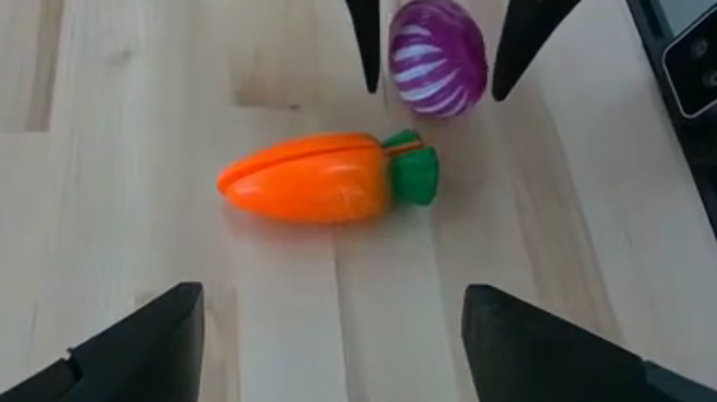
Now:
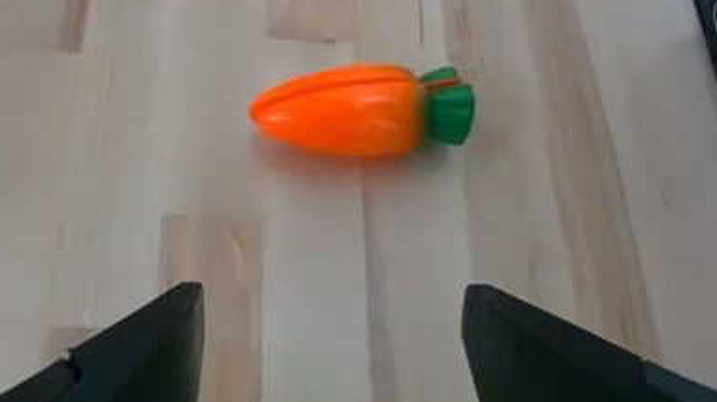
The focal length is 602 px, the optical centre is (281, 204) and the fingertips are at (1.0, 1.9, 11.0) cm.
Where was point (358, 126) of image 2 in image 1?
[326, 194]
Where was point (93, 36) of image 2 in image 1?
[60, 114]
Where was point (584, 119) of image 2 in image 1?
[547, 170]
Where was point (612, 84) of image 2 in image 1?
[572, 134]
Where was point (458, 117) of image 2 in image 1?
[423, 179]
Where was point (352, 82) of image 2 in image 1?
[318, 152]
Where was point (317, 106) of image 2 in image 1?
[285, 177]
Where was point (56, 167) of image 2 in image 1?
[26, 249]
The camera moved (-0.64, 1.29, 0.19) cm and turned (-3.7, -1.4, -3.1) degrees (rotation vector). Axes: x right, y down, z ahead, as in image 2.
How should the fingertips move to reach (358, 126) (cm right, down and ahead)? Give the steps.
Match in image 1: (326, 194)
Lens distortion: small
Corrected for the turn = (326, 194) rotated by (3.7, 1.4, 3.1) degrees = (343, 158)
Disparity in y = 158 - 126 = 32 px
Pixels from centre = 158 - 204 = -46 px
Depth = (focal length · move down - pixels from centre · move ahead) / disparity = (602 · 1.29 - (-46) · 0.19) / 32 = (776.58 - (-8.74)) / 32 = 785.32 / 32 = 24.5 cm
Right of the camera = (x - centre x) · depth / focal length = (358 - 281) · 24.5 / 602 = 3.1 cm
Down from the camera = (y - centre y) · depth / focal length = (126 - 204) · 24.5 / 602 = -3.2 cm
From the fingertips = (right, down, depth) - fingertips = (3.1, -3.2, 24.5) - (1.0, 1.9, 11.0) = (2.1, -5.1, 13.5) cm
Between the fingers? no
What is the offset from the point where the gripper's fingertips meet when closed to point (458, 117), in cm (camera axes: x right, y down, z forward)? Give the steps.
Match in image 1: (423, 179)
Lens distortion: small
Corrected for the turn = (423, 179) rotated by (3.7, 1.4, 3.1) degrees = (441, 148)
Disparity in y = 148 - 117 = 31 px
Pixels from centre = 148 - 204 = -56 px
Depth = (focal length · move down - pixels from centre · move ahead) / disparity = (602 · 1.29 - (-56) · 0.19) / 31 = (776.58 - (-10.64)) / 31 = 787.22 / 31 = 25.4 cm
Right of the camera = (x - centre x) · depth / focal length = (458 - 281) · 25.4 / 602 = 7.5 cm
Down from the camera = (y - centre y) · depth / focal length = (117 - 204) · 25.4 / 602 = -3.7 cm
From the fingertips = (right, down, depth) - fingertips = (7.5, -3.7, 25.4) - (1.0, 1.9, 11.0) = (6.5, -5.6, 14.4) cm
Between the fingers? no
